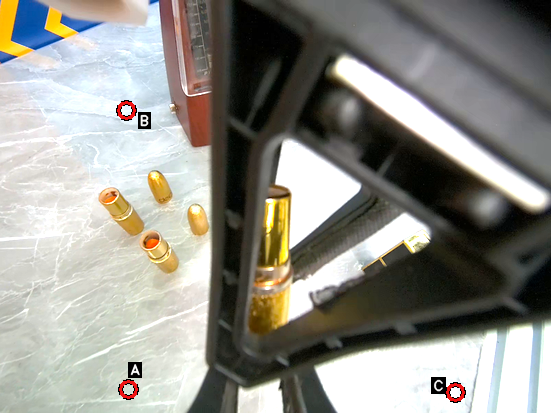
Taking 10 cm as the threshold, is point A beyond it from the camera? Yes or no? Yes.
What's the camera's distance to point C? 21.4 cm.
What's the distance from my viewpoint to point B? 31.6 cm.
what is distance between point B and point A 31.2 cm.
